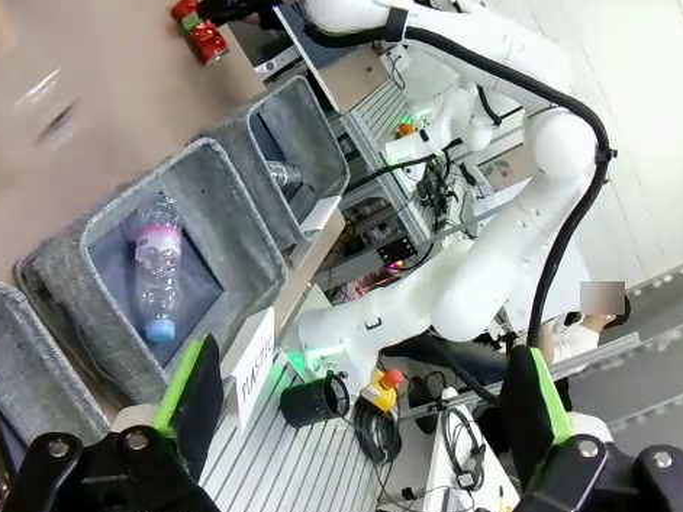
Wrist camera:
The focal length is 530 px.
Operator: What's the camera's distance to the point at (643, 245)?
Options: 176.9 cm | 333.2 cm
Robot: 333.2 cm
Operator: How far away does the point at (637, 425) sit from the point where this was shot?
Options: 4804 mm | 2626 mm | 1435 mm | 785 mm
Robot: 2626 mm
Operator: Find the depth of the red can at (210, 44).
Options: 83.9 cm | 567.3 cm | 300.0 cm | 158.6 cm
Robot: 83.9 cm
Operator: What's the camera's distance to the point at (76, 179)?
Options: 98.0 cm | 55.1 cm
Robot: 55.1 cm
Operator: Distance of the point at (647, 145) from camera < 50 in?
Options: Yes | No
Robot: No
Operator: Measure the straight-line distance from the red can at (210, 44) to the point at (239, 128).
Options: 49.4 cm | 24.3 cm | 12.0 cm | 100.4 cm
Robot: 24.3 cm
